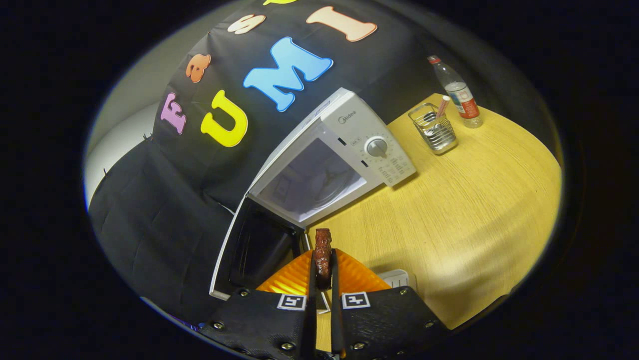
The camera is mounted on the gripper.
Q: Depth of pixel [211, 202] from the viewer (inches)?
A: 37.0 inches
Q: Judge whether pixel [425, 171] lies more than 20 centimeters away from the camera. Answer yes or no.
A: yes
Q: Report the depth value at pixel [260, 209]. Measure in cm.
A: 41.6 centimeters
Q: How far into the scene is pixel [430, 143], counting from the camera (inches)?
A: 12.1 inches
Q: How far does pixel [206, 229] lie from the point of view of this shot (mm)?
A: 824 millimeters
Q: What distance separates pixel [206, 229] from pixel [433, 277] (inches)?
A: 45.1 inches
